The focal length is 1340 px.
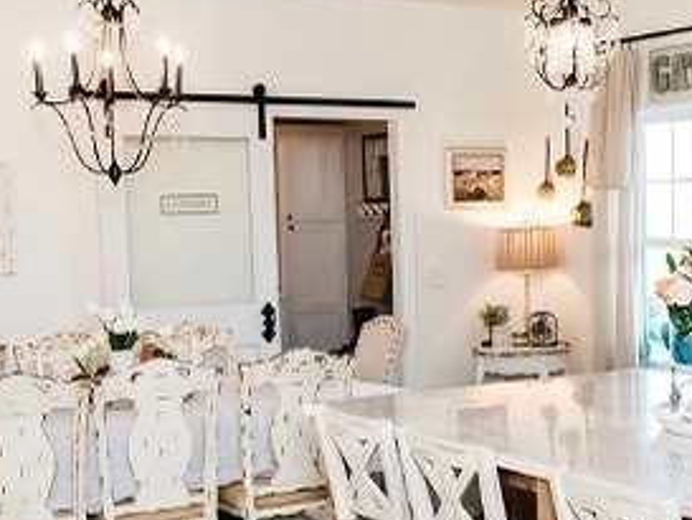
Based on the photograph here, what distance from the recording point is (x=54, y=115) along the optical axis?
7.03 meters

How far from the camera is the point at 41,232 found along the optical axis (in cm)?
705

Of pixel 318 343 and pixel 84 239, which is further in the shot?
pixel 318 343

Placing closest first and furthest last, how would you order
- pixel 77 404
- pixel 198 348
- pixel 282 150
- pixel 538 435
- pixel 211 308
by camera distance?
pixel 538 435 → pixel 77 404 → pixel 198 348 → pixel 211 308 → pixel 282 150

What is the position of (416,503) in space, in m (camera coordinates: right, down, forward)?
(0.19, 0.64, 3.50)

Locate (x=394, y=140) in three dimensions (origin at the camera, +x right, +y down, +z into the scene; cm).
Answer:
(29, -70, 797)

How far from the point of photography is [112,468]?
16.8 ft

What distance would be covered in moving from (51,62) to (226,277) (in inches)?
57.2

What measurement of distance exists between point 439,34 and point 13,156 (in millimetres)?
2546

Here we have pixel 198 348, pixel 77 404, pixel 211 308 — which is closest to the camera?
pixel 77 404

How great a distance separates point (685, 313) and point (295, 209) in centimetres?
685

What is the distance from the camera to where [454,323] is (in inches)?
319

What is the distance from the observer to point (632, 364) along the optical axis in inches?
296

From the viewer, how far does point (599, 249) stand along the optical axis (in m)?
7.78

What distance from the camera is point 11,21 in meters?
6.96

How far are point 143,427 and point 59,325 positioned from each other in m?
2.26

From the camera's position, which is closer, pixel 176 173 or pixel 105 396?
pixel 105 396

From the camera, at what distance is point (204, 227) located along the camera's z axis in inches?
296

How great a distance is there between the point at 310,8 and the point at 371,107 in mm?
639

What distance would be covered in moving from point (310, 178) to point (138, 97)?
133 inches

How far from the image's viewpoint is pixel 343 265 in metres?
10.5

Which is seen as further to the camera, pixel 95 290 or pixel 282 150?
pixel 282 150

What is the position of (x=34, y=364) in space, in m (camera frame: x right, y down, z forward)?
(-1.35, 0.46, 6.18)
